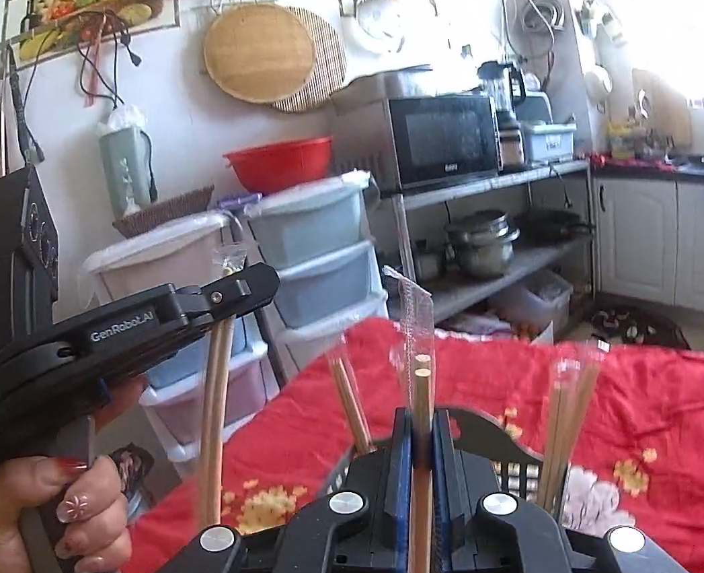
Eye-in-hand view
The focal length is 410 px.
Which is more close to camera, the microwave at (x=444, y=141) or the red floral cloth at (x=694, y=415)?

red floral cloth

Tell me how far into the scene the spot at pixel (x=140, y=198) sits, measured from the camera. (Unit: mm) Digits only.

1010

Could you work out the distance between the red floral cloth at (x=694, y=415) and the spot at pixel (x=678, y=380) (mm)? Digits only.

77

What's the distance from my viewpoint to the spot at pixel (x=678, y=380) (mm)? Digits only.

402

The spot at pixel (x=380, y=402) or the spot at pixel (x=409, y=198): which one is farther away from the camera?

spot at pixel (x=409, y=198)

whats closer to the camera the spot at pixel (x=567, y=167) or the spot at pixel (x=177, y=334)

spot at pixel (x=177, y=334)

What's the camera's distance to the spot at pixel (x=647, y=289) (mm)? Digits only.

1586

